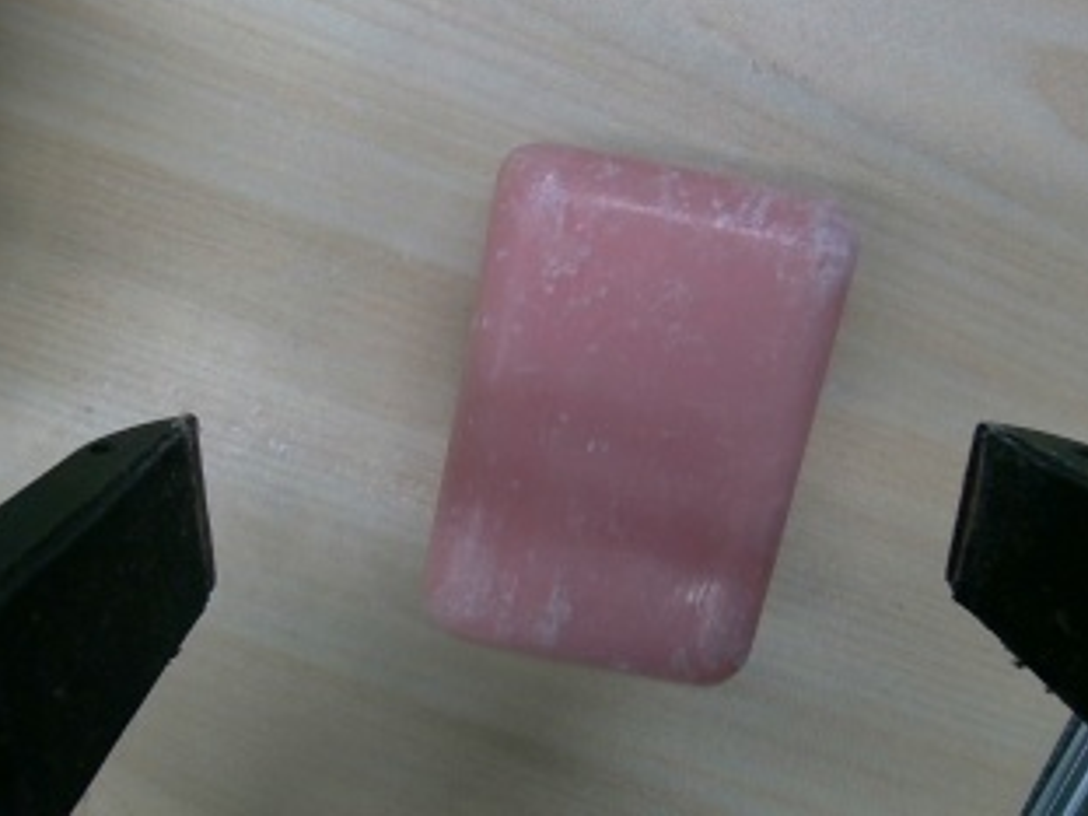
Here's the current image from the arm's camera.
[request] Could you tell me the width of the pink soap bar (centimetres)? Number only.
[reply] 5.1
